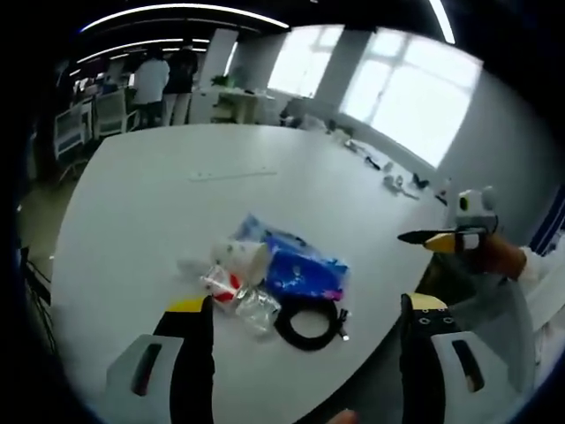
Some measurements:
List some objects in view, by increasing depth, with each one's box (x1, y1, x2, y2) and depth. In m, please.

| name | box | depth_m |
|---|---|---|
| clear plastic wrapper | [235, 289, 281, 336] | 0.248 |
| white paper cup | [211, 239, 272, 287] | 0.260 |
| black coiled cable | [275, 296, 348, 352] | 0.292 |
| blue plastic packet | [232, 215, 349, 301] | 0.310 |
| green potted plant | [211, 74, 233, 87] | 2.494 |

